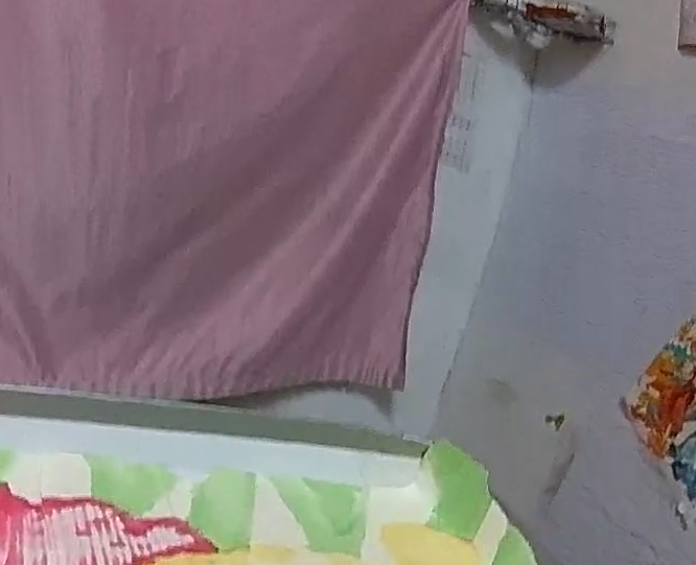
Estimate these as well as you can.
- Does the surface at <541, 381> appear deeper in the image than the surface at <638, 537>? Yes or no?
- yes
- Tell me which of the surface at <206, 109> and the surface at <235, 400> is more distant from the lens.
- The surface at <235, 400> is deeper.
- Depth to the surface at <381, 501>, please.
- Approximately 33.9 cm.
- For this image, is the surface at <18, 503> less than 32 cm away from the camera? Yes or no?
- yes
- How far does the surface at <542, 179> lie from the point of view of this shot?
- I'd say 145.5 cm.
- Give an estimate of the distance between the surface at <541, 381> and the surface at <381, 501>.
- Roughly 109.9 cm.
